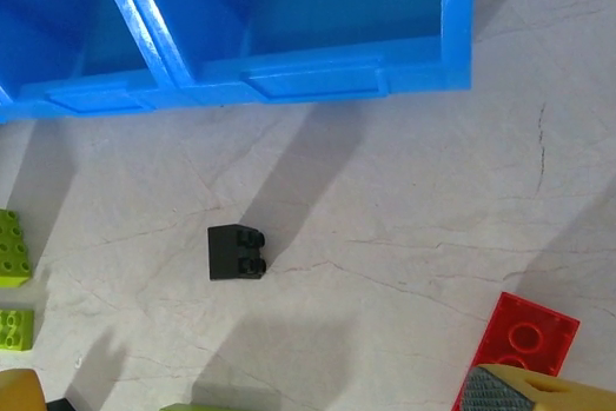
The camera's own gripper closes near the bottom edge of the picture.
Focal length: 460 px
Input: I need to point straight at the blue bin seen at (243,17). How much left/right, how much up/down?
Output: Left by 0.5 cm and up by 5.8 cm.
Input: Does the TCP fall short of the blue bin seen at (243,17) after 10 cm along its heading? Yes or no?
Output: Yes.
